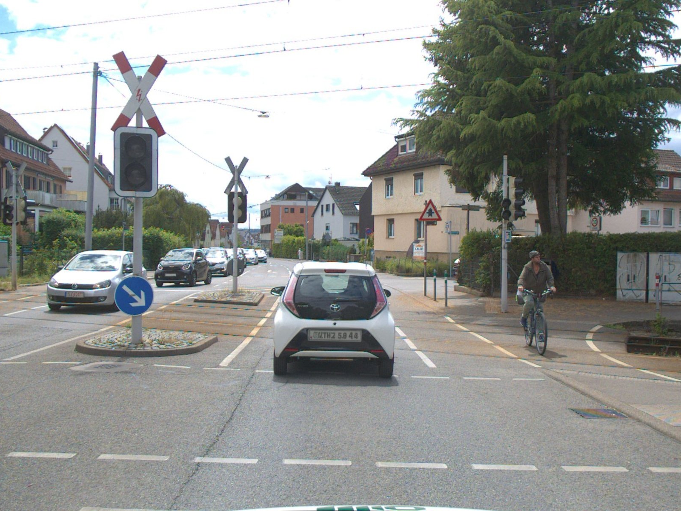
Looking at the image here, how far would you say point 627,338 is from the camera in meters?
14.3

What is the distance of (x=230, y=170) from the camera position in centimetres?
2300

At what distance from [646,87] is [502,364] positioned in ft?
38.0

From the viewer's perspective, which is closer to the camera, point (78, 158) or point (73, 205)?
point (73, 205)

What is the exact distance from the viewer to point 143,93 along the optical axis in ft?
34.3

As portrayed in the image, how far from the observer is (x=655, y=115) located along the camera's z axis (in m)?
19.1

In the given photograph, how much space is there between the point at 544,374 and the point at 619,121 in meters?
14.3

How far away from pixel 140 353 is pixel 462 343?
5.92m

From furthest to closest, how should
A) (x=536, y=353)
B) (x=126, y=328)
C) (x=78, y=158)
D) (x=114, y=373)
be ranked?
(x=78, y=158) → (x=126, y=328) → (x=536, y=353) → (x=114, y=373)

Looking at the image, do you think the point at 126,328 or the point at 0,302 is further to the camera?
the point at 0,302

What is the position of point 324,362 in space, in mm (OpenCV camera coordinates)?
(-195, 1281, 8678)

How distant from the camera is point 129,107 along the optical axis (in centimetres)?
1043

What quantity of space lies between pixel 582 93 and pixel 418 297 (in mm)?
8746

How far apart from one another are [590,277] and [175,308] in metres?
12.4

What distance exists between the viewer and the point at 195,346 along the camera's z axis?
10.7 m

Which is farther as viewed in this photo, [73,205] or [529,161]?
[73,205]

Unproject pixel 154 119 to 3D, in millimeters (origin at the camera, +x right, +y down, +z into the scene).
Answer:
(-2856, -1980, 10506)

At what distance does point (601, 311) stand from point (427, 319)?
486cm

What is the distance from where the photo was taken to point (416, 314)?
1803 cm

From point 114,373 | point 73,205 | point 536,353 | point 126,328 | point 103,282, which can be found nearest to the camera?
point 114,373

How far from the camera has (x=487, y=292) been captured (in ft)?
72.8

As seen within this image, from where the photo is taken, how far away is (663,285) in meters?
18.0

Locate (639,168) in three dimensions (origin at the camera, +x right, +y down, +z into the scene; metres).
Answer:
(9.50, -2.64, 21.91)
